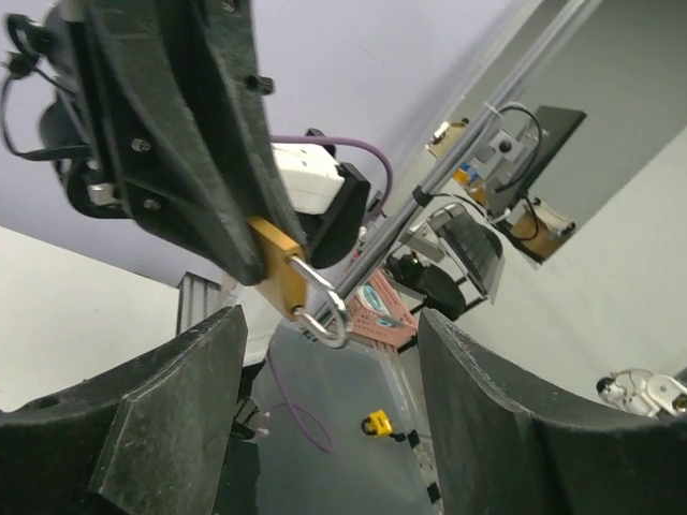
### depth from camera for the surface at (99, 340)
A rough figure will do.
Measured from the camera, the surface at (99, 340) is 70 cm away.

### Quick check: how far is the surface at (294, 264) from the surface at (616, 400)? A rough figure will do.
Measured in 3D, the distance from the surface at (294, 264) to the surface at (616, 400) is 108 cm.

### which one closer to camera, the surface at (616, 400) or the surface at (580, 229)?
Of the surface at (616, 400) and the surface at (580, 229), the shallower in depth is the surface at (616, 400).

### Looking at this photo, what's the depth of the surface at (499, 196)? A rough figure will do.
Looking through the camera, the surface at (499, 196) is about 79 cm away.

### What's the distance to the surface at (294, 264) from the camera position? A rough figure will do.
From the viewpoint of this photo, the surface at (294, 264) is 18 cm away.

